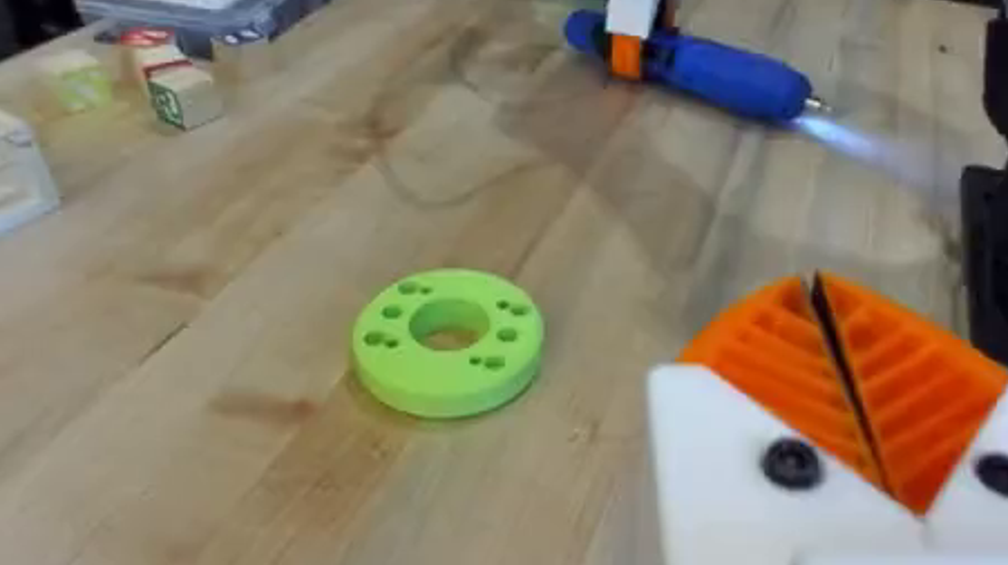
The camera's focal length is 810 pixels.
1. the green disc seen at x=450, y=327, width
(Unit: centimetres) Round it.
Around 9 centimetres.
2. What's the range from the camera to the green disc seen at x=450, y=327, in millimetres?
Around 398 millimetres.
